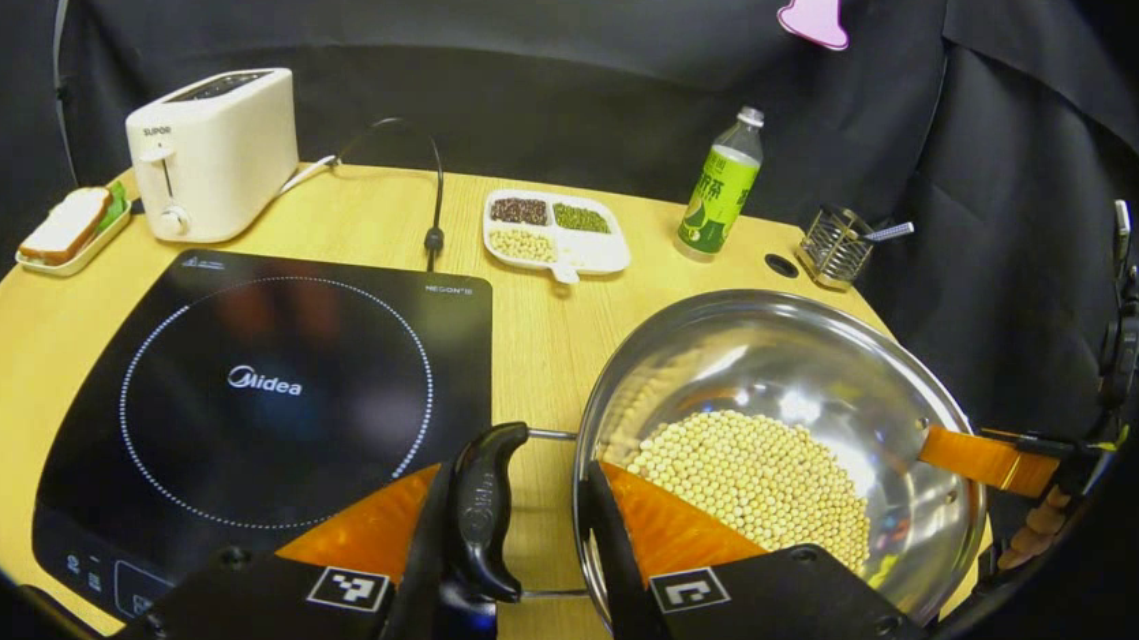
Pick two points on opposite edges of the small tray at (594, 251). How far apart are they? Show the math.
Real span ≈ 14.5 cm
Edge pixels: (483, 226), (628, 248)
Span in the image = √((628 - 483)² + (248 - 226)²) = 147 px
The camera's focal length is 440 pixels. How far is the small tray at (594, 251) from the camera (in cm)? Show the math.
Distance from the camera = focal length · real span / span in the image = 440 · 14.5 / 147 = 43.4 cm
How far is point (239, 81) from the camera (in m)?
0.331
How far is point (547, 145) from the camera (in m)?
0.615
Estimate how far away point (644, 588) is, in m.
0.066
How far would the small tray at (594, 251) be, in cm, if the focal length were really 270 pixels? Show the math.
Distance from the camera = focal length · real span / span in the image = 270 · 14.5 / 147 = 26.6 cm
